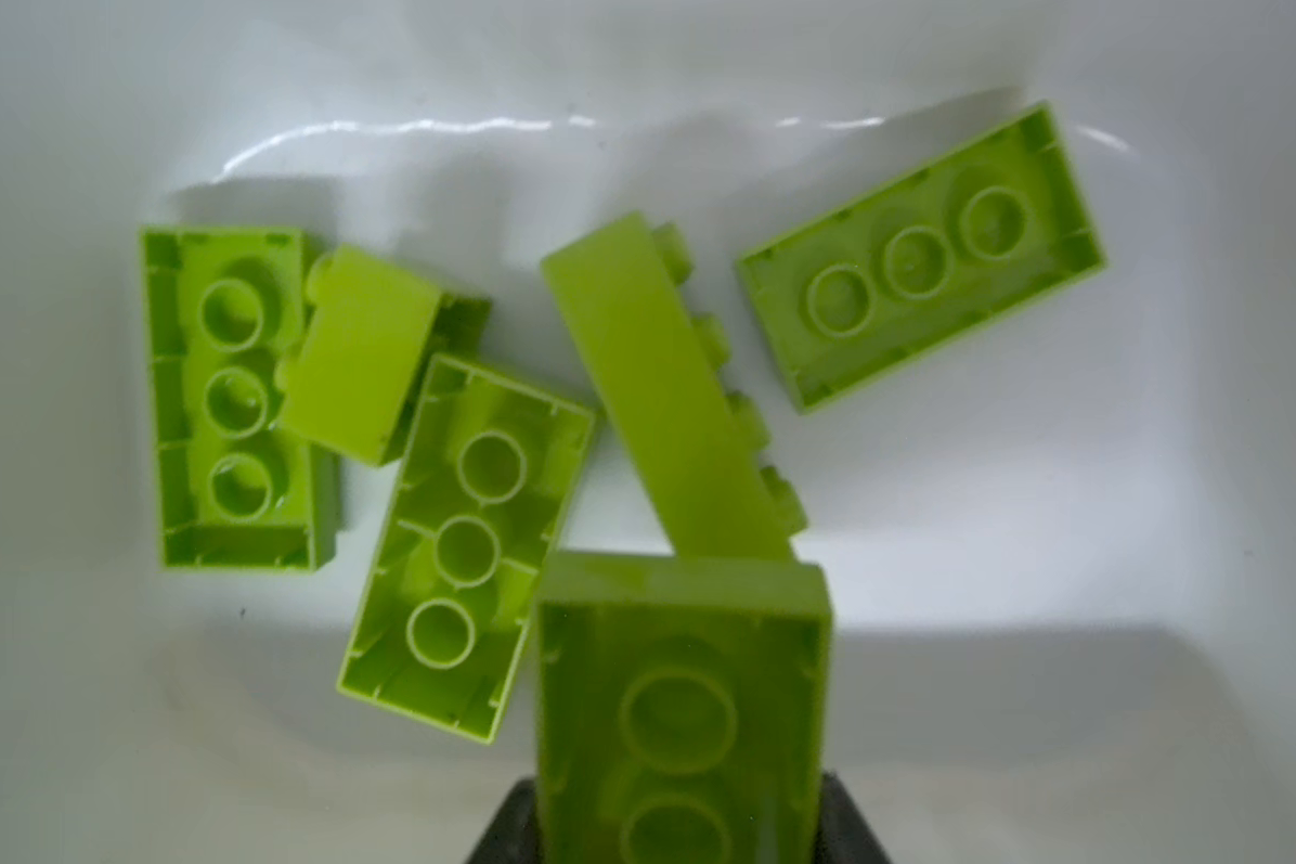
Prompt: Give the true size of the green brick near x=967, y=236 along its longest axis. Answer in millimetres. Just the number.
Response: 64

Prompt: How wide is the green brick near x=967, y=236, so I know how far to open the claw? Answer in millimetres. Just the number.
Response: 30

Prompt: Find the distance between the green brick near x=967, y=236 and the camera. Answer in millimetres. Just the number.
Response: 140

